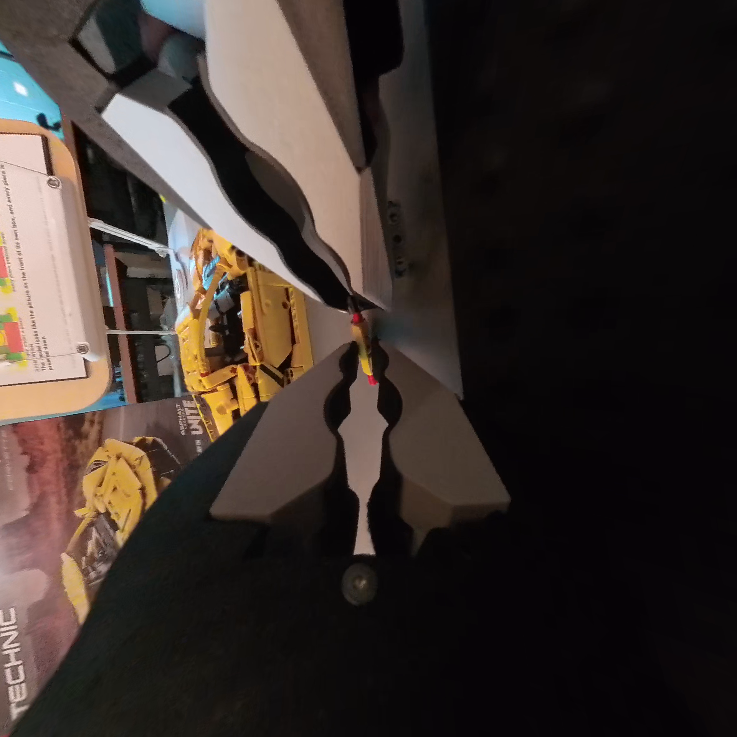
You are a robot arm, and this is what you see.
<question>If you stretched a string from pixel [283, 341] straight to pixel [504, 503], how long would it be? Tell me briefly.</question>
<answer>In the real scene, pixel [283, 341] and pixel [504, 503] are separated by 7.0 inches, point to point.</answer>
<question>Which of the two, pixel [504, 503] or pixel [445, 662], is further from the camera? Tell me briefly.</question>
<answer>Between pixel [445, 662] and pixel [504, 503], the one that lies farther from the camera is pixel [504, 503].</answer>
<question>i need the depth for pixel [597, 161]
Tell me briefly.</question>
<answer>The z-distance from the camera to pixel [597, 161] is 2.6 inches.</answer>
<question>What's the camera's distance to pixel [635, 130]? Tell me briefly.</question>
<answer>From the lens, pixel [635, 130] is about 2.4 inches away.</answer>
<question>Please report the distance between the lens and pixel [283, 341]. Tell me briefly.</question>
<answer>The distance between the lens and pixel [283, 341] is 8.3 inches.</answer>
<question>Any idea how far pixel [121, 538] is from pixel [597, 161]? Tell me briefly.</question>
<answer>The straight-line distance between pixel [121, 538] and pixel [597, 161] is 22.9 inches.</answer>
<question>How much more distant from the viewpoint is pixel [121, 538] than pixel [613, 666]? Tell me briefly.</question>
<answer>The additional distance from the camera to pixel [121, 538], beyond pixel [613, 666], is 14.6 inches.</answer>
